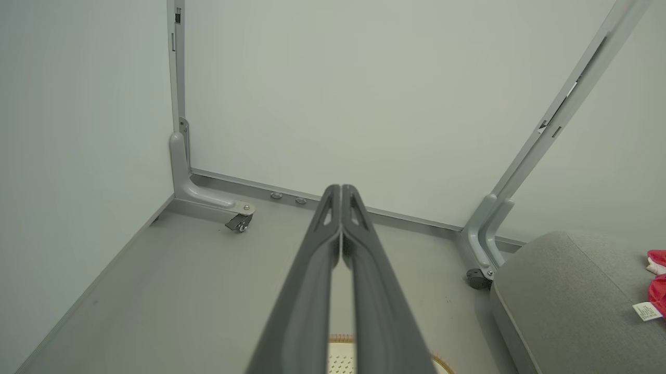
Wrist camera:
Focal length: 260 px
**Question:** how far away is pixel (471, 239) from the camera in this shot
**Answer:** Its depth is about 0.820 meters.

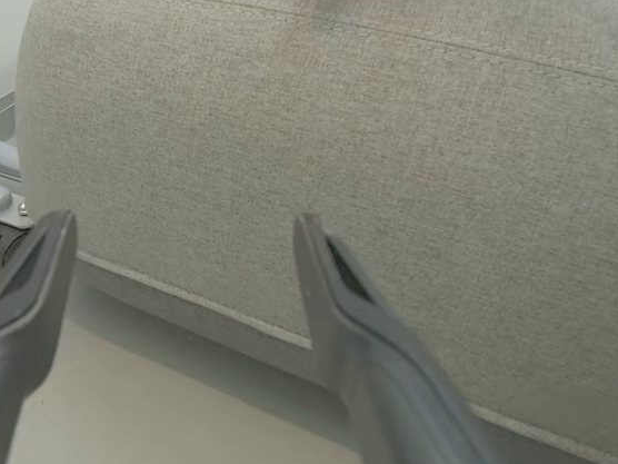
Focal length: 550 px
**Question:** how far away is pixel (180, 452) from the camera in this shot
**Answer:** Its depth is about 0.413 meters.

